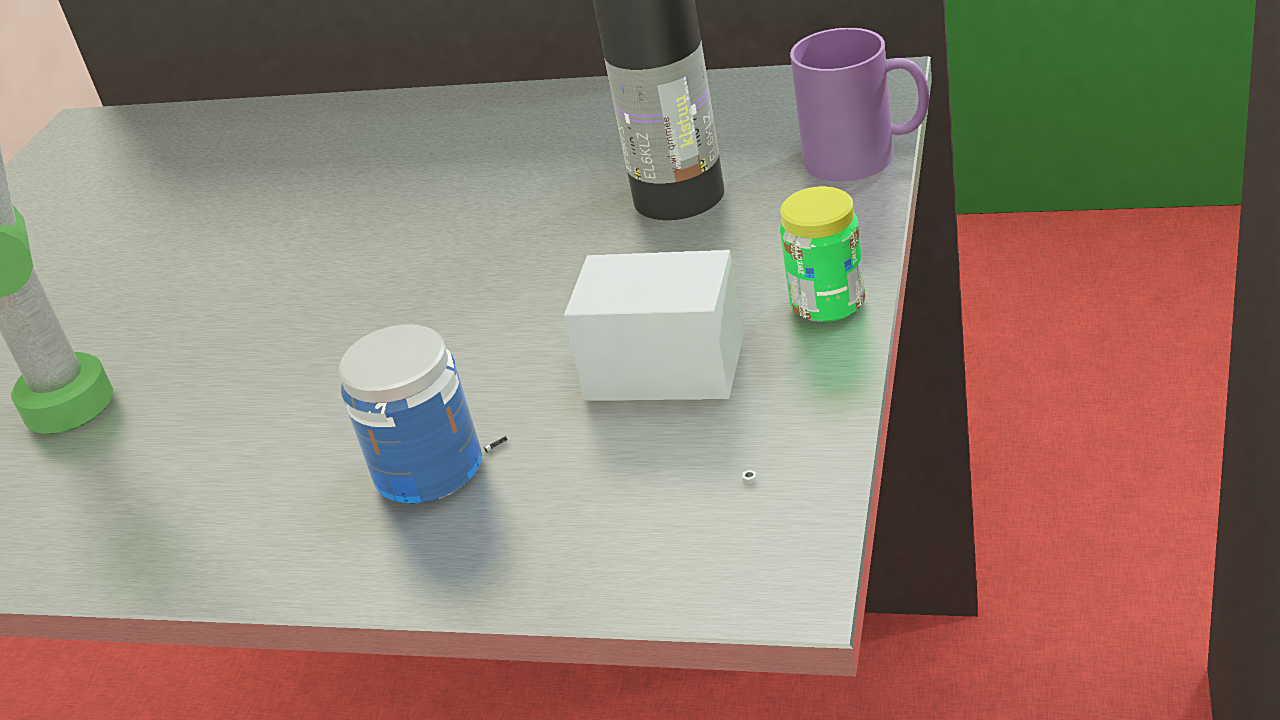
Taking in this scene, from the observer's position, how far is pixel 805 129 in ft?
4.643

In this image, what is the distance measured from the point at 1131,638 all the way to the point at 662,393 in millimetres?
1206

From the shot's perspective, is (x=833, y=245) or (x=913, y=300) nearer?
(x=833, y=245)

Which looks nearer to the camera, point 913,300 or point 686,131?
point 686,131

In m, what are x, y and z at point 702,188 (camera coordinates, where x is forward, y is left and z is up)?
(1.408, -0.058, 0.158)

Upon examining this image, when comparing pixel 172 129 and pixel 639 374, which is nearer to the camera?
pixel 639 374

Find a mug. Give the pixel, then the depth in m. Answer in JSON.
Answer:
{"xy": [848, 103], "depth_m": 1.374}

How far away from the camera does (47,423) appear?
129.8 cm

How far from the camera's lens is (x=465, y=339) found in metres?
1.319

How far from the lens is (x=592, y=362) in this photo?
1192 mm

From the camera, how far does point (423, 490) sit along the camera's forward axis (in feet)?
3.730

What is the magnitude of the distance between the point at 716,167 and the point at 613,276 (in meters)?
0.260

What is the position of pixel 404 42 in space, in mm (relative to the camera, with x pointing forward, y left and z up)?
(1822, 282, 380)

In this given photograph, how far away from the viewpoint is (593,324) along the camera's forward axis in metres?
1.169

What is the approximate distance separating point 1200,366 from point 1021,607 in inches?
25.06

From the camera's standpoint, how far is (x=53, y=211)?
1.653m

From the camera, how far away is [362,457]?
3.968 feet

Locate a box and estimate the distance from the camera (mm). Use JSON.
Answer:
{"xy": [655, 326], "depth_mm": 1159}

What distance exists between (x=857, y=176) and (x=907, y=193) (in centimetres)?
5.5
